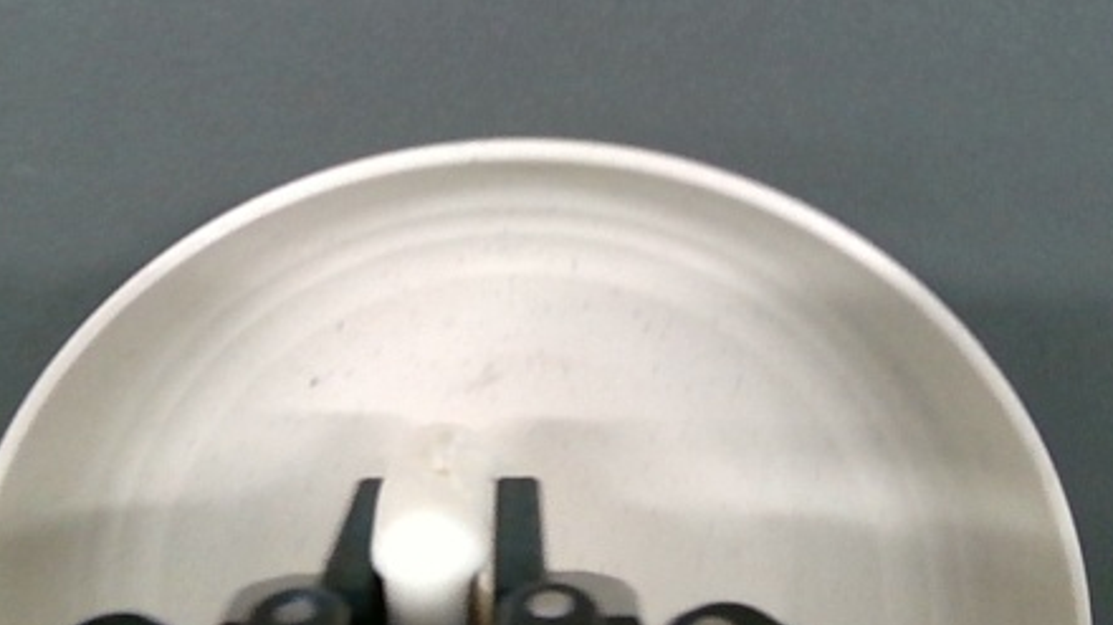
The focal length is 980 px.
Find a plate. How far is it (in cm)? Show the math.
Pixel: (752, 418)
Opposite edges: (33, 389), (1060, 493)
Apparent size = sqrt((1060 - 33)^2 + (493 - 389)^2) = 1032 px
Real size: about 17.9 cm
Depth = focal length * real size / apparent size = 980 * 17.9 / 1032 = 17.0 cm
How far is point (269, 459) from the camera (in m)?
0.187
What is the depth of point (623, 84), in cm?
18.1
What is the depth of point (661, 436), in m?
0.186
